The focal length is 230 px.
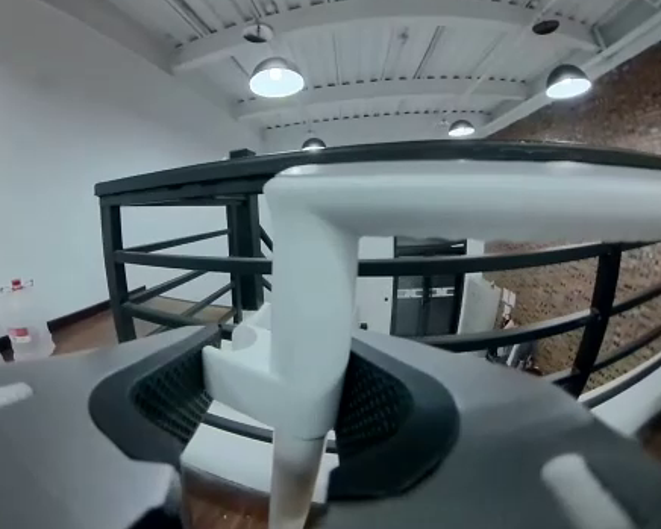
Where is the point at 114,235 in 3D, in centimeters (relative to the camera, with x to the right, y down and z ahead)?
(-65.1, -5.8, 50.6)

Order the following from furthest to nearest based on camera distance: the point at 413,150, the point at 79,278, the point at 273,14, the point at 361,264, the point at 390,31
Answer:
the point at 390,31, the point at 273,14, the point at 79,278, the point at 361,264, the point at 413,150

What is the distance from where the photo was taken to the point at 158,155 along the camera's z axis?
192.5cm

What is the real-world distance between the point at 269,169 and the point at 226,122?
13.271 ft

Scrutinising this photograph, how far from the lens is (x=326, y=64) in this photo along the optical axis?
8.813 ft

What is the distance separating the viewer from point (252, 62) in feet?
7.706

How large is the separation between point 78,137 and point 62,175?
36.5cm

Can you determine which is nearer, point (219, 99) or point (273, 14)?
point (273, 14)

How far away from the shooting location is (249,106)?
3.504 meters

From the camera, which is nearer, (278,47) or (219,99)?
(278,47)

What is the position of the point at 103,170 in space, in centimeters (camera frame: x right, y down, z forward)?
(-199.2, -76.1, 129.1)

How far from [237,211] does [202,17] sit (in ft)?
7.659

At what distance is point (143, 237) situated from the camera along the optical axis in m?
1.910

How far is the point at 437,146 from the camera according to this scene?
38.1 centimetres

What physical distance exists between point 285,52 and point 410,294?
626.9cm

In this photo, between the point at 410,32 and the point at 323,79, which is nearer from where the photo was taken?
the point at 410,32

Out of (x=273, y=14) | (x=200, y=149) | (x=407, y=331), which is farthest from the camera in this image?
(x=407, y=331)

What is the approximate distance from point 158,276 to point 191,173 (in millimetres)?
2432

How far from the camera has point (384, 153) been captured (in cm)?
39.3

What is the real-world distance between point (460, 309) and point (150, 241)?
7286 mm

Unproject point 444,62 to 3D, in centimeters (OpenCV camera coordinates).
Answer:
(205.8, -303.4, 277.5)

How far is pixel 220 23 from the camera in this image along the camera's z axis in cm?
145.3

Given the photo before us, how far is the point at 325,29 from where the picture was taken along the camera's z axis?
5.331 ft
